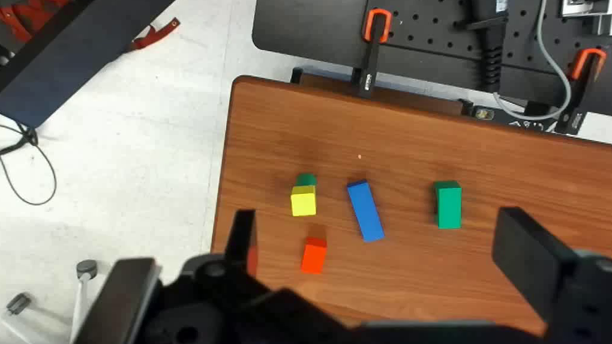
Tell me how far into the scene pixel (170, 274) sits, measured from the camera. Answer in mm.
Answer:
1603 millimeters.
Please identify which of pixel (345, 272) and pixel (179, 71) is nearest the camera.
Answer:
Pixel (345, 272).
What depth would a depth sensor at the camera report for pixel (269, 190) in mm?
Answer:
645 millimeters.
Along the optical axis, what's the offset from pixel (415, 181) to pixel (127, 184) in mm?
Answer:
875 millimeters.
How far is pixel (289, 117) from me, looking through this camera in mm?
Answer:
607 millimeters.
